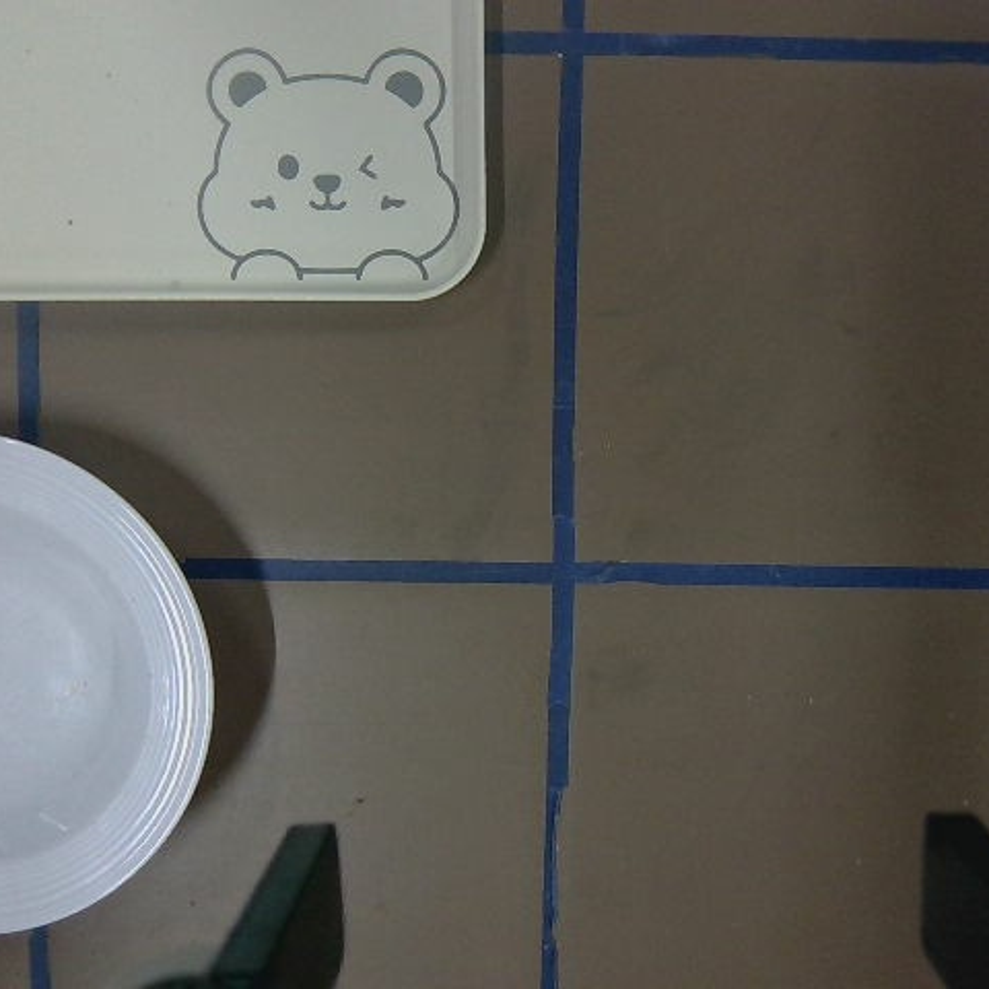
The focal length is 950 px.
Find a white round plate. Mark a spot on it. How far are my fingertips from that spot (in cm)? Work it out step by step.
Where the fingertips would meet: at (627, 846), depth ≈ 16.0 cm
White round plate: at (52, 664), depth ≈ 43.0 cm
Forward = object depth − fingertip depth = 43.0 − 16.0 = 27.0 cm
Right of the fingertips ≈ -24.2 cm
Down from the fingertips ≈ 2.0 cm
Total distance = √(forward² + right² + down²) = √(27.0² + (-24.2)² + 2.0²) = 36.3 cm
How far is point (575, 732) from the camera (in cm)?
44.3
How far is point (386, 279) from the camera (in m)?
0.43
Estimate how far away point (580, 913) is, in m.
0.45
